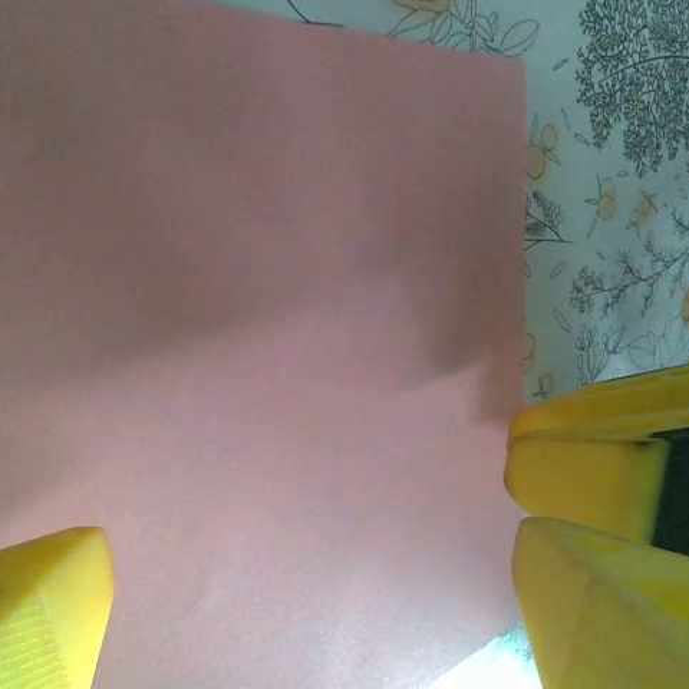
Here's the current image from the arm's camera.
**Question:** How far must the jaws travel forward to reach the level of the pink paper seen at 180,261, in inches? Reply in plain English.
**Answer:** Moving straight along its axis, the tool tip reaches the level of the pink paper after 1.7 in.

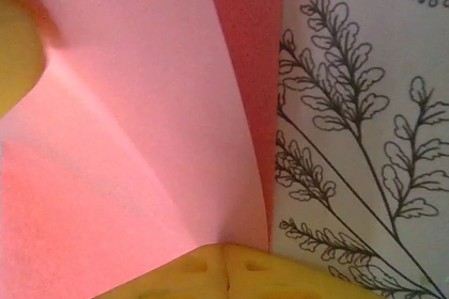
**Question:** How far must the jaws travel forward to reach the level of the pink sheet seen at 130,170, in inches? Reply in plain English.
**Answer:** Moving straight along its axis, the tool tip reaches the level of the pink sheet seen at 130,170 after 0.4 in.

